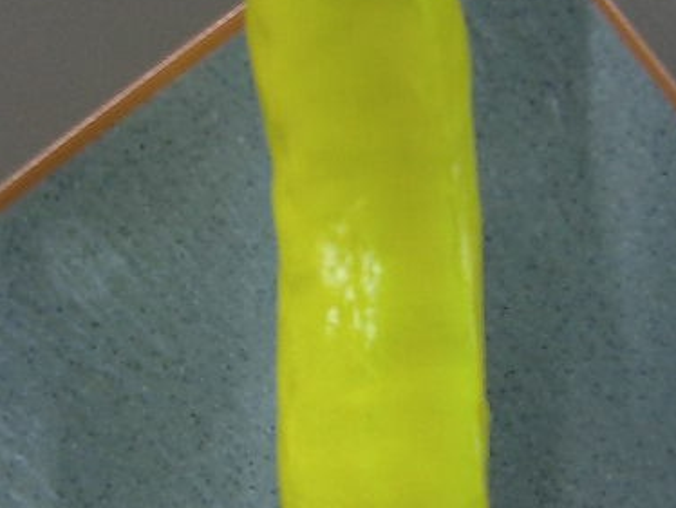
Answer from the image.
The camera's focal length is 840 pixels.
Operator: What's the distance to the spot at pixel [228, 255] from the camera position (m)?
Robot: That's 0.177 m.
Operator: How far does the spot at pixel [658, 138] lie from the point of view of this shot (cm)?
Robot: Estimated at 18.5 cm.
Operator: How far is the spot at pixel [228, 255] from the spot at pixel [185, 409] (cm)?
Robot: Roughly 3.5 cm in a straight line.
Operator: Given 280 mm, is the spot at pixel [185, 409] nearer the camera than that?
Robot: yes
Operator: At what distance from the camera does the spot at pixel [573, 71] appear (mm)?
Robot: About 182 mm from the camera.
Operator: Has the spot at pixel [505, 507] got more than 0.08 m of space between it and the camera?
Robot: yes
